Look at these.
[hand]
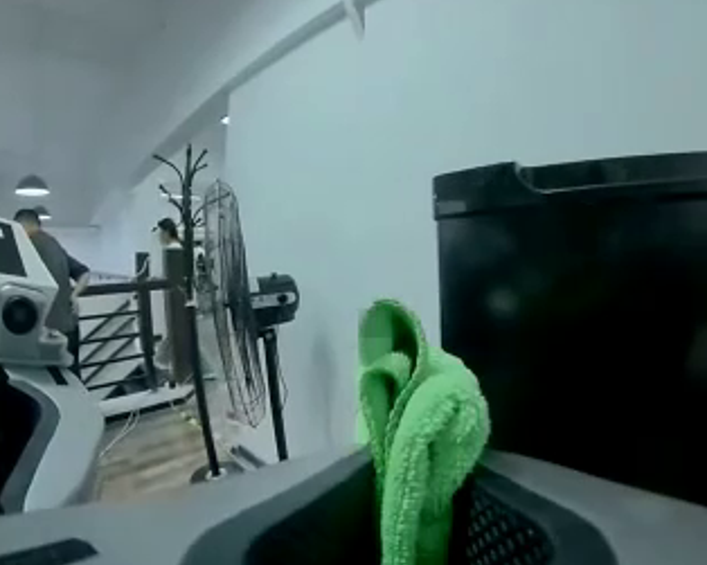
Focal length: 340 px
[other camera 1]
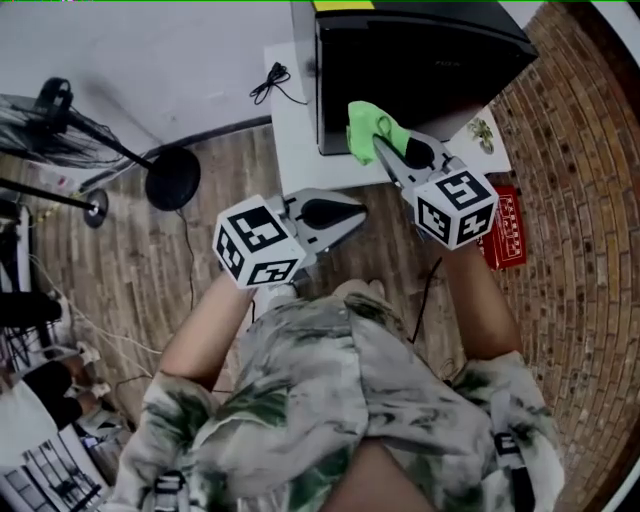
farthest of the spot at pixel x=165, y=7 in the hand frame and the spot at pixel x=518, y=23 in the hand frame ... The spot at pixel x=165, y=7 in the hand frame
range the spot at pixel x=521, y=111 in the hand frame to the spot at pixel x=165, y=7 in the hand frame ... 12ft
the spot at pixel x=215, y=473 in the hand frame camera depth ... 5ft
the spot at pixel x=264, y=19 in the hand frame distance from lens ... 5ft
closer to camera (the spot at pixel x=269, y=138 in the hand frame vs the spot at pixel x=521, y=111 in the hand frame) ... The spot at pixel x=521, y=111 in the hand frame
